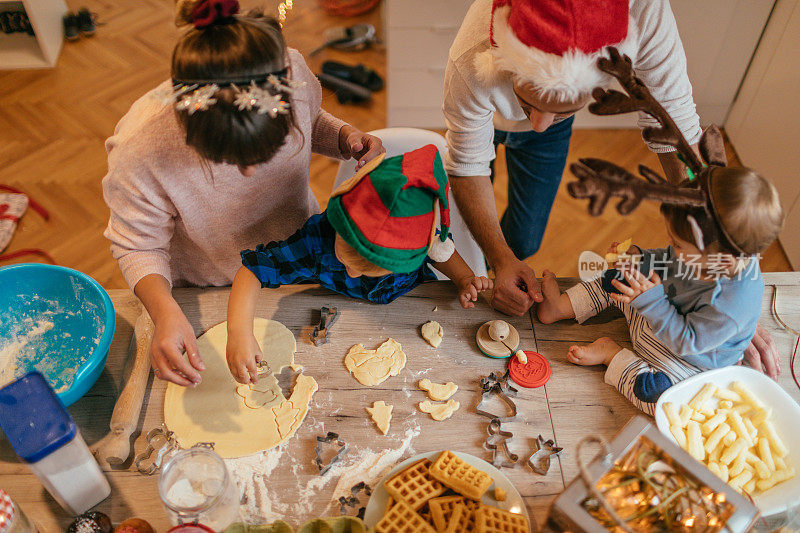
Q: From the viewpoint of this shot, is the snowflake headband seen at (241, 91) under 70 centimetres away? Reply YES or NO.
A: NO
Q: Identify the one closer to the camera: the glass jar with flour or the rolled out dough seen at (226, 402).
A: the glass jar with flour
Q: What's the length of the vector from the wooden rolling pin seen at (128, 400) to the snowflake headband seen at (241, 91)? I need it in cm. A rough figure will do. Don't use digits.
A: forty-nine centimetres
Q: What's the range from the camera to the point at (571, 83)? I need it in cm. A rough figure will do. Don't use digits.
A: one hundred eleven centimetres
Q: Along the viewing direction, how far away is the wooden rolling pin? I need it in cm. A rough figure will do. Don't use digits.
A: one hundred sixteen centimetres
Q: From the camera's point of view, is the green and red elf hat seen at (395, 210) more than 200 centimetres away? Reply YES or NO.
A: NO
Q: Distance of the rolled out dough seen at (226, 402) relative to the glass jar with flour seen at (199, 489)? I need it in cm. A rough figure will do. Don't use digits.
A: twenty centimetres
